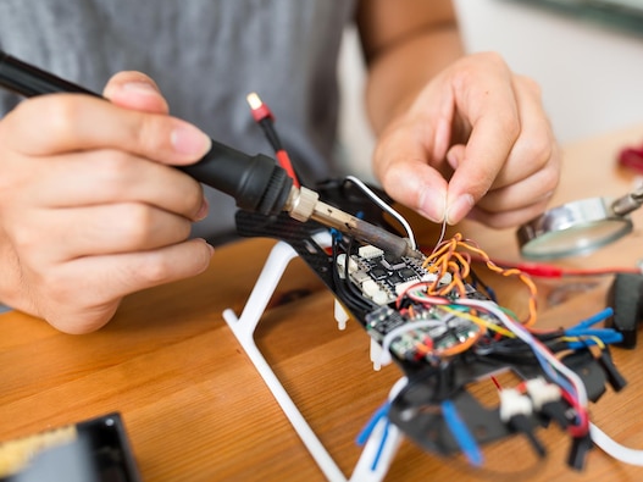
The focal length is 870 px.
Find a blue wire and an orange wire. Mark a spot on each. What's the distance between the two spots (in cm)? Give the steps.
Blue wire: pixel (461, 433), depth ~ 31.1 cm
Orange wire: pixel (461, 270), depth ~ 41.6 cm
Offset across the image ~ 5.4 cm
Depth offset = 41.6 - 31.1 = 10.5 cm
Total distance = sqrt(offset across the image**2 + depth offset**2) = sqrt(5.4**2 + 10.5**2) = 11.8 cm
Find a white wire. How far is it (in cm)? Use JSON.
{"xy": [531, 343], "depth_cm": 34.5}
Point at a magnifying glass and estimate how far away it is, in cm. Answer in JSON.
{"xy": [572, 230], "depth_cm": 49.9}
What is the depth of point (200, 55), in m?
0.62
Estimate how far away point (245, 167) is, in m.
0.37
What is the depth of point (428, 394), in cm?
33.0
